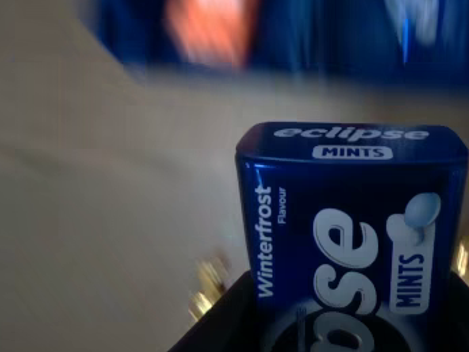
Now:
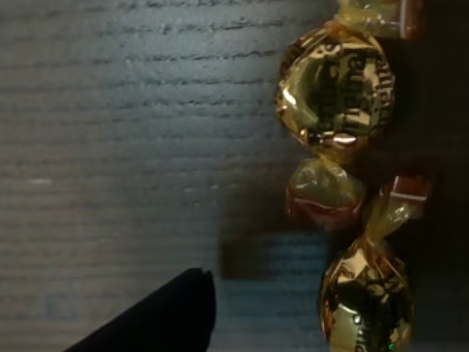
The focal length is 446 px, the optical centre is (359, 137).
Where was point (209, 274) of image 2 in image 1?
on the gripper
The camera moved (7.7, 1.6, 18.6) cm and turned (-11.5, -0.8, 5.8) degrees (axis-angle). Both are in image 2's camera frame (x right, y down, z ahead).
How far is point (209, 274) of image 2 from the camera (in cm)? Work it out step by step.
Match in image 1: it moves with the camera, so can't triangulate
Depth by eye ≈ 9.0 cm
